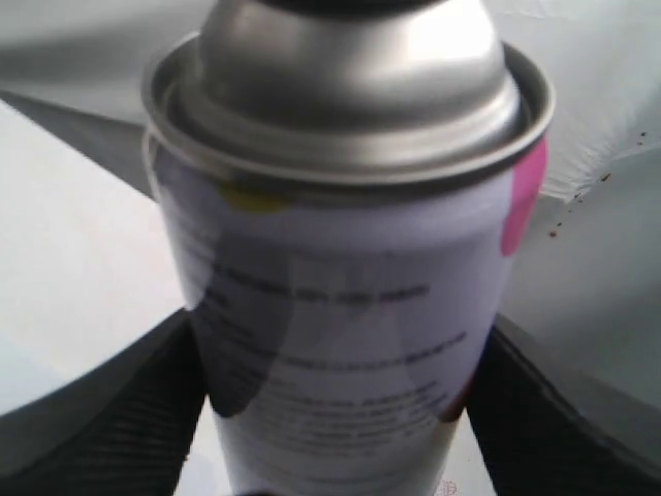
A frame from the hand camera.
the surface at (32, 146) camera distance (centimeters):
62
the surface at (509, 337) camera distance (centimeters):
10
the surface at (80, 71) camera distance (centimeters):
92
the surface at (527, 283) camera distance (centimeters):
89
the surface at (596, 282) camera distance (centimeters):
86
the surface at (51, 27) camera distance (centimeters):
89
